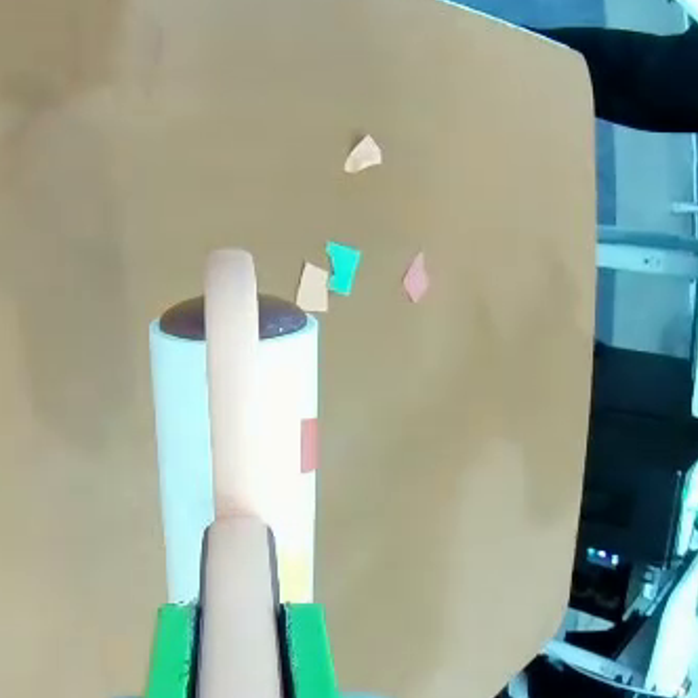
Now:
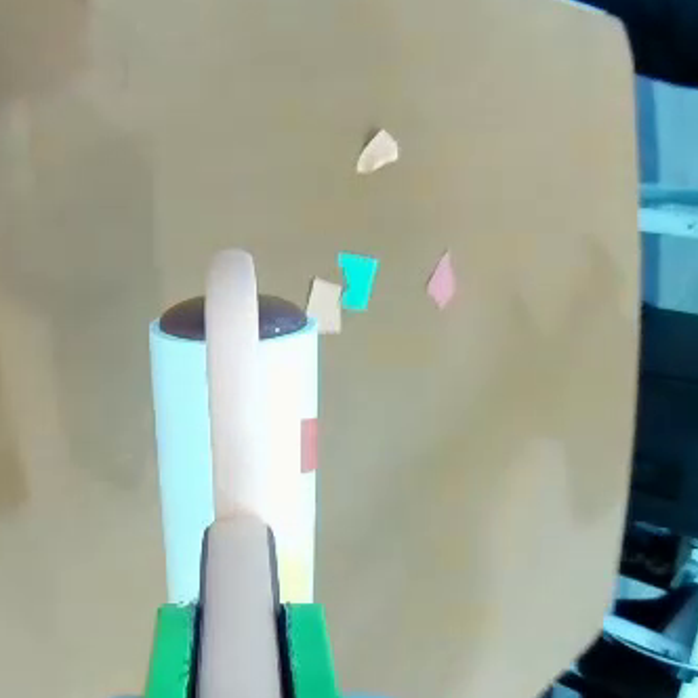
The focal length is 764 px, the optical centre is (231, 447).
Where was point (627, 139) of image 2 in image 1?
[586, 165]
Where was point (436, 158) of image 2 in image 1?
[413, 167]
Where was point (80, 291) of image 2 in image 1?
[105, 254]
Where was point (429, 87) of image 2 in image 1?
[409, 103]
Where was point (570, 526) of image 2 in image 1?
[529, 526]
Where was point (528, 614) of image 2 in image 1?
[490, 609]
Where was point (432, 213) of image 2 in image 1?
[408, 216]
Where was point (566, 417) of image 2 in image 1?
[526, 420]
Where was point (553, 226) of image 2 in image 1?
[516, 238]
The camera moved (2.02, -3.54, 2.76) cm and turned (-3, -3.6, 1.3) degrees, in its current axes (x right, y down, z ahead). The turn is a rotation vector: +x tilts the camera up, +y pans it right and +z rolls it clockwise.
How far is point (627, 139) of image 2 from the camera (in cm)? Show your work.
In image 1: (586, 165)
Lens distortion: too large to triangulate
Depth ≈ 53.8 cm
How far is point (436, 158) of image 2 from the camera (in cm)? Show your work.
In image 1: (413, 167)
Lens distortion: too large to triangulate
Depth ≈ 37.6 cm
